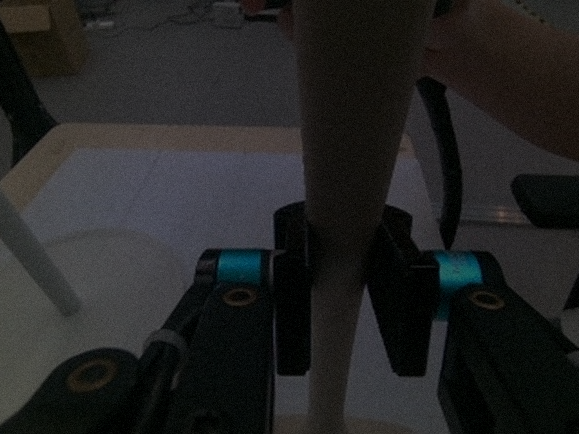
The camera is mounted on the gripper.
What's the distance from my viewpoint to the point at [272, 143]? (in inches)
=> 23.6 inches
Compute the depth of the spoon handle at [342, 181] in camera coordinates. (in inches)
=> 2.9 inches
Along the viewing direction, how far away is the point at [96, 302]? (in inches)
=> 14.6 inches
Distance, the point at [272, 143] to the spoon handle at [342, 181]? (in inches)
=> 21.2 inches
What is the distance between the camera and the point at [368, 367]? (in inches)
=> 13.1 inches
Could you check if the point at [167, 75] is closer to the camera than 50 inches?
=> no
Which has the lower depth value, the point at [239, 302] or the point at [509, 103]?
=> the point at [239, 302]
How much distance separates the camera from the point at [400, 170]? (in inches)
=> 21.2 inches
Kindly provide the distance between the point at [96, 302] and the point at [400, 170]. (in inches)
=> 15.8 inches
